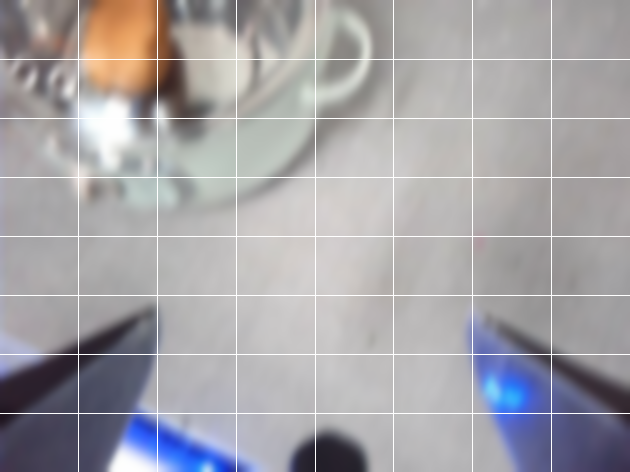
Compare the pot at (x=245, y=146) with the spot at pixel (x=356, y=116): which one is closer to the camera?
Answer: the pot at (x=245, y=146)
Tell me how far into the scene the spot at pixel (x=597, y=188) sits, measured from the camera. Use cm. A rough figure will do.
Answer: 43 cm
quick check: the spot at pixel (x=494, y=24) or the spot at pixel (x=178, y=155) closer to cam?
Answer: the spot at pixel (x=178, y=155)
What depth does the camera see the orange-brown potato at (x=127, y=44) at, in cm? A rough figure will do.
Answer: 32 cm
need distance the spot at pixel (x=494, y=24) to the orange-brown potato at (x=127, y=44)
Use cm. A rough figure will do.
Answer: 36 cm
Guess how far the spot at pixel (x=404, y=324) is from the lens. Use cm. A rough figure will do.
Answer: 39 cm
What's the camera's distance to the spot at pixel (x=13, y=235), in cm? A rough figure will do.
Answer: 38 cm
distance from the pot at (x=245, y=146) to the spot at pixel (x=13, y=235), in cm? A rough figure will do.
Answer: 23 cm
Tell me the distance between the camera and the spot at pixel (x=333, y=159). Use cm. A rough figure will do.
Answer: 42 cm
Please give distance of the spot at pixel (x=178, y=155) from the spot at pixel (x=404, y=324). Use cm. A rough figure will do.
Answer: 23 cm
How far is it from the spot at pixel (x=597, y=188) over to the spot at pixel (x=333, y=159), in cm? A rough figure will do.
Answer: 25 cm
